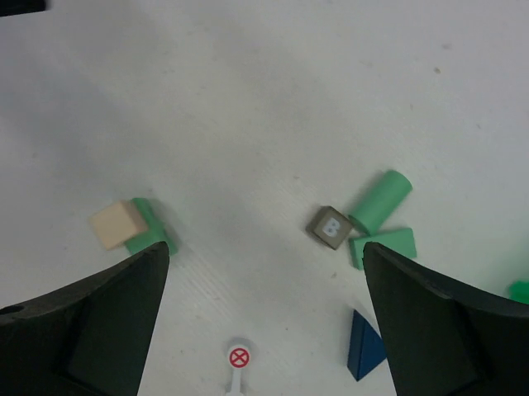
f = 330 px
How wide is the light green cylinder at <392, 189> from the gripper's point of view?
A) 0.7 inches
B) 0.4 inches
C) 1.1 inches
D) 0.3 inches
C)
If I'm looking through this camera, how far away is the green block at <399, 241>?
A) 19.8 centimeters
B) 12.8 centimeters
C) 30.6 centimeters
C)
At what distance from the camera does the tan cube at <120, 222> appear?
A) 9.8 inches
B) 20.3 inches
A)
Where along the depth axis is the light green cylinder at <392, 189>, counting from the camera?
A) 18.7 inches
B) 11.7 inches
B)
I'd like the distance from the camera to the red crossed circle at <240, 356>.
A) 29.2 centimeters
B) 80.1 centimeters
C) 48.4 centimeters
A)
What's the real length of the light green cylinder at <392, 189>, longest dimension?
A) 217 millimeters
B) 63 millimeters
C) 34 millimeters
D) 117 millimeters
B)
